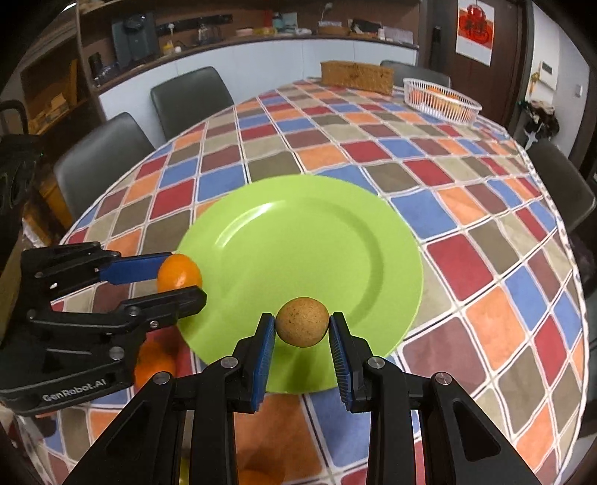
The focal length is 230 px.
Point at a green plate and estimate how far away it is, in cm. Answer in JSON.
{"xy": [280, 240], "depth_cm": 22.0}
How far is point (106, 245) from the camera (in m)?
0.24
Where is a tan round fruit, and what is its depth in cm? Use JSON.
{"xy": [301, 322], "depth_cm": 11.3}
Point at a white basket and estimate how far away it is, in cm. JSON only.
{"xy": [446, 105], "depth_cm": 44.6}
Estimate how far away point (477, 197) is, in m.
0.26
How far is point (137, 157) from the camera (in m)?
0.61
